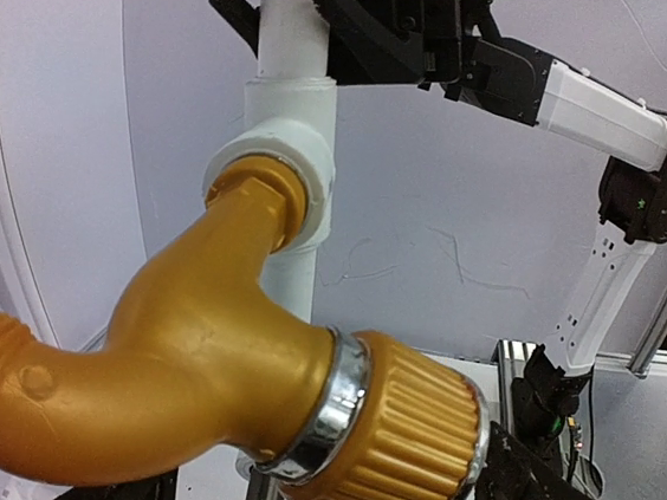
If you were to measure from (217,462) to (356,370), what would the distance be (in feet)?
1.71

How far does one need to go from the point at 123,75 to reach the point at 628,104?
77.3 cm

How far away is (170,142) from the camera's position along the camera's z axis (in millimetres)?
682

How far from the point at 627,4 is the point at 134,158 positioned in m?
0.89

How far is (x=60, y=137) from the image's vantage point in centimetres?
53.3

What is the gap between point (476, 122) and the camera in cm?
53.9

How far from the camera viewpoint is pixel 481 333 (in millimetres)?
690

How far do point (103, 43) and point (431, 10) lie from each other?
0.66 meters

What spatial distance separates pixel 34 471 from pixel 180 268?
0.04 metres

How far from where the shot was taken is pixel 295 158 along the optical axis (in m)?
0.11

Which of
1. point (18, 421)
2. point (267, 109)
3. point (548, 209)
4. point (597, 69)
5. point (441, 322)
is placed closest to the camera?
point (18, 421)

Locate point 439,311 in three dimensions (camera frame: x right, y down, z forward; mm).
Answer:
(187, 109, 692)

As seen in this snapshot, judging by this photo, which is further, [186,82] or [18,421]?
[186,82]

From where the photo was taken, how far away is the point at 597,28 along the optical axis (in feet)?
1.36

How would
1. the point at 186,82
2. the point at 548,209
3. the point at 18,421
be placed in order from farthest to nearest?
the point at 186,82, the point at 548,209, the point at 18,421

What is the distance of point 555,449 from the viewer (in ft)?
1.56

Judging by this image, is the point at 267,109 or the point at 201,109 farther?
the point at 201,109

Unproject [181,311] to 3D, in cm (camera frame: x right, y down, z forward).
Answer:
(-2.4, 1.0, 6.0)

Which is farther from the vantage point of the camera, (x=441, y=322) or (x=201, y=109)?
(x=441, y=322)

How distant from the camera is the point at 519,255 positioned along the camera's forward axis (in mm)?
612

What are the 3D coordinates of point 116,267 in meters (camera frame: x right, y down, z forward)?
(-0.438, 0.038, 0.733)

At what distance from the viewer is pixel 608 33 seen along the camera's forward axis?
412 millimetres
